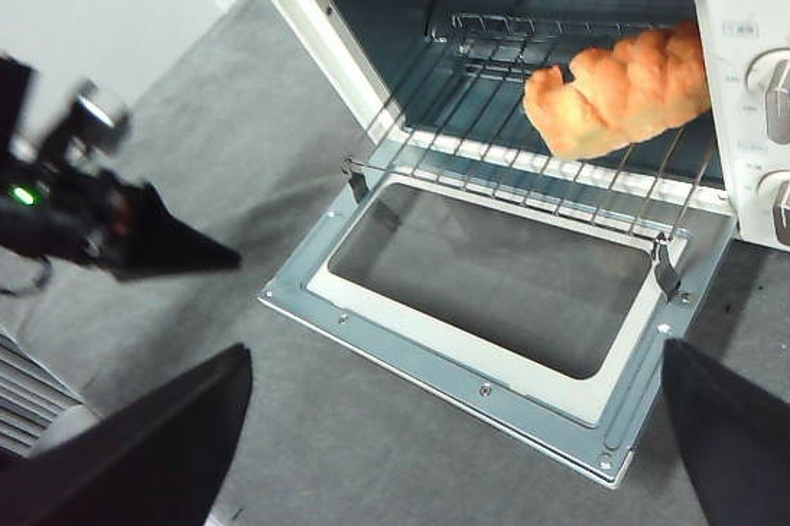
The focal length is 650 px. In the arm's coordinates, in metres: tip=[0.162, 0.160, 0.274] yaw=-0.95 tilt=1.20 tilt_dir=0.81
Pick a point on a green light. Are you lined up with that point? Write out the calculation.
Green light: at (22, 194)
Going straight down, the gripper lands: below the image
Error right in the image ≈ -0.316 m
Error up in the image ≈ 0.222 m
Image right, in the arm's axes = (cos(yaw), sin(yaw)) = (cos(-0.95), sin(-0.95)) = (0.582, -0.813)
Image up, in the arm's axes = (-sin(yaw), cos(yaw)) = (0.813, 0.582)
Move = error right × image right + error up × image up = -0.316 × (0.582, -0.813) + 0.222 × (0.813, 0.582) = (-0.003, 0.386) m
Goal = tip + move = (0.162, 0.160) + (-0.003, 0.386) = (0.159, 0.546) m
Distance to move = √((-0.003)² + 0.386²) = 0.386 m
Lined up (within 0.02 m)? 0.386 ≥ 0.02, so no
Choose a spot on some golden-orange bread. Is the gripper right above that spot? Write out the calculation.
Golden-orange bread: at (641, 88)
Going straight down, the gripper lands: below the image
Error right in the image ≈ 0.049 m
Error up in the image ≈ 0.211 m
Image right, in the arm's axes = (cos(yaw), sin(yaw)) = (cos(-0.95), sin(-0.95)) = (0.582, -0.813)
Image up, in the arm's axes = (-sin(yaw), cos(yaw)) = (0.813, 0.582)
Move = error right × image right + error up × image up = 0.049 × (0.582, -0.813) + 0.211 × (0.813, 0.582) = (0.200, 0.083) m
Goal = tip + move = (0.162, 0.160) + (0.200, 0.083) = (0.362, 0.243) m
Distance to move = √(0.200² + 0.083²) = 0.217 m
Lined up (within 0.02 m)? 0.217 ≥ 0.02, so no
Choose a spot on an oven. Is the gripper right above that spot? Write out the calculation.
Oven: at (517, 279)
Going straight down, the gripper lands: below the image
Error right in the image ≈ -0.066 m
Error up in the image ≈ 0.214 m
Image right, in the arm's axes = (cos(yaw), sin(yaw)) = (cos(-0.95), sin(-0.95)) = (0.582, -0.813)
Image up, in the arm's axes = (-sin(yaw), cos(yaw)) = (0.813, 0.582)
Move = error right × image right + error up × image up = -0.066 × (0.582, -0.813) + 0.214 × (0.813, 0.582) = (0.136, 0.178) m
Goal = tip + move = (0.162, 0.160) + (0.136, 0.178) = (0.298, 0.338) m
Distance to move = √(0.136² + 0.178²) = 0.224 m
Lined up (within 0.02 m)? 0.224 ≥ 0.02, so no
